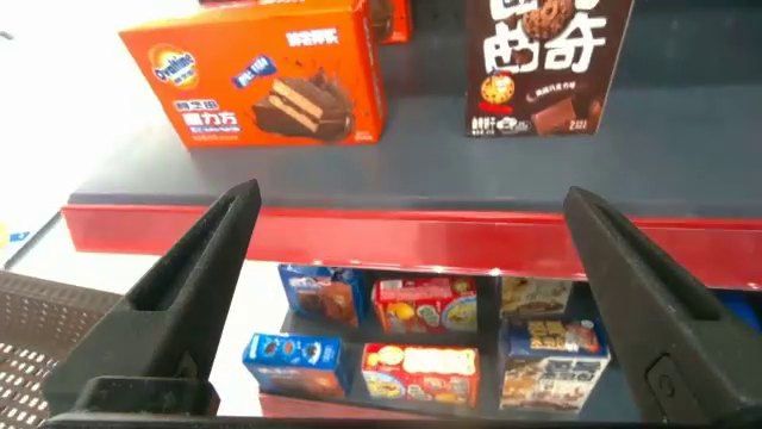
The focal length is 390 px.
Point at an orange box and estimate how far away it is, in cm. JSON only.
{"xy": [260, 69], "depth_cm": 26.8}
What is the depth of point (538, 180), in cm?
24.7
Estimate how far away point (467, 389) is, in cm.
51.4
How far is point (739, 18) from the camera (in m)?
0.361
